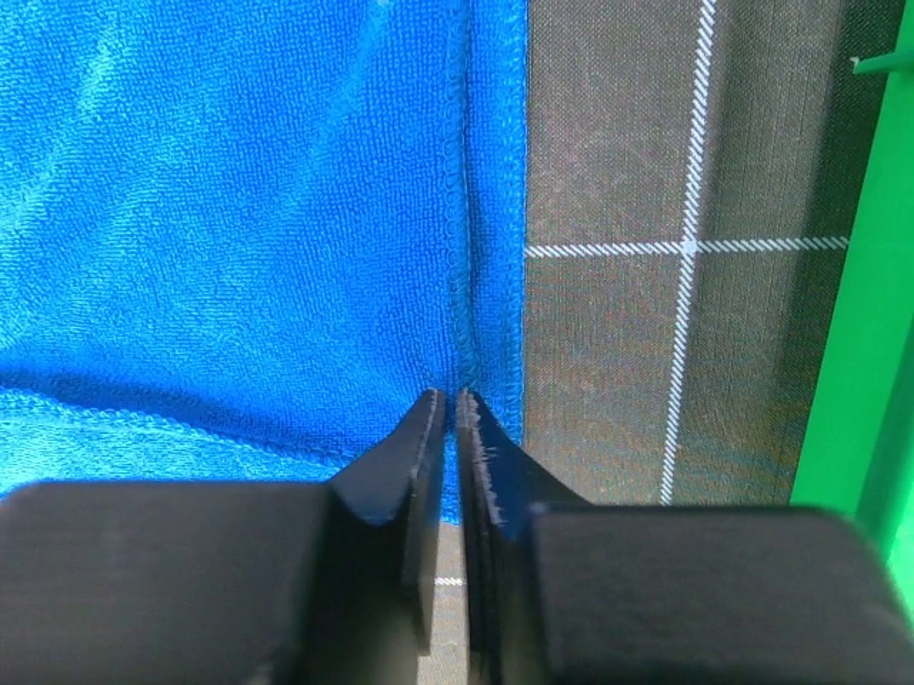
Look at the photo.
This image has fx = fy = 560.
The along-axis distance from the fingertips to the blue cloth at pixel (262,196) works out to 0.038m.
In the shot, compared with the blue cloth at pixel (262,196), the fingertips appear lower.
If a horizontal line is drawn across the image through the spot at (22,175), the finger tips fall below it.
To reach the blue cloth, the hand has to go left.
